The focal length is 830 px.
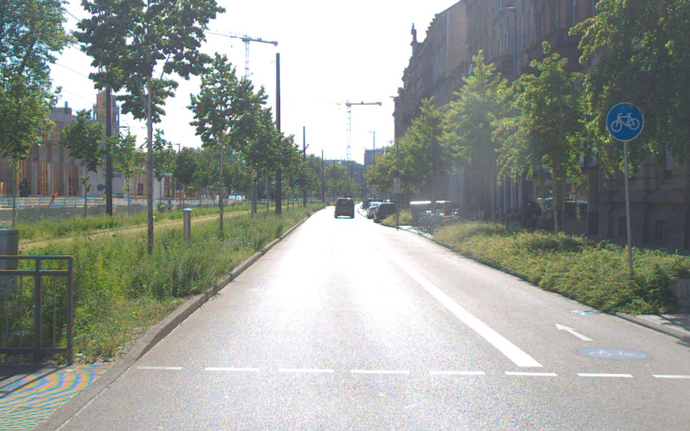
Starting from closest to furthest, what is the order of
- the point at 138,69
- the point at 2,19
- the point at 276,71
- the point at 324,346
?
the point at 324,346 < the point at 138,69 < the point at 276,71 < the point at 2,19

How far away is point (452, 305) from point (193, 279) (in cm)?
409

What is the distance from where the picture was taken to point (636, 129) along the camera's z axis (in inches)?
530

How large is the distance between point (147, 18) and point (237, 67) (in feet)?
35.1

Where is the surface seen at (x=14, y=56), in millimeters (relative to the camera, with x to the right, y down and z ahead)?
(-24305, -11193, 61083)

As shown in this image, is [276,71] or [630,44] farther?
[276,71]

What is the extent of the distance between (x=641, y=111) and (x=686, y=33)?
1.33 m

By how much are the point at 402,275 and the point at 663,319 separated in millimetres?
7543

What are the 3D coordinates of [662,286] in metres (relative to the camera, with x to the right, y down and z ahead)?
(4.91, 1.05, 12.88)

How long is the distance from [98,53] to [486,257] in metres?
13.0

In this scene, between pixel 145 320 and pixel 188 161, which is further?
pixel 188 161

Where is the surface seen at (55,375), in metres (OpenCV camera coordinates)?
(-2.50, 1.31, 7.23)

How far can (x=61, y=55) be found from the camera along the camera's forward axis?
6723 centimetres

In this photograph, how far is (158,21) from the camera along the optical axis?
47.2ft

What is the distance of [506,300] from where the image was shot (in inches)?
551

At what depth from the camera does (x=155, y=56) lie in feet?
48.8

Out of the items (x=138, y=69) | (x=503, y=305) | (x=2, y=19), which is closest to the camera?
(x=503, y=305)

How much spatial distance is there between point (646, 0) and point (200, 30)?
7.80 meters

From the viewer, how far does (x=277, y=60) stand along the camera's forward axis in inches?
1943

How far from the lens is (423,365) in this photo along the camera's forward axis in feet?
26.6

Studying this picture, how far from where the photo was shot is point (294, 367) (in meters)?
7.91

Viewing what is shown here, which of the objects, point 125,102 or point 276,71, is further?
point 276,71

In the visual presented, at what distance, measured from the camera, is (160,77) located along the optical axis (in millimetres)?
14955
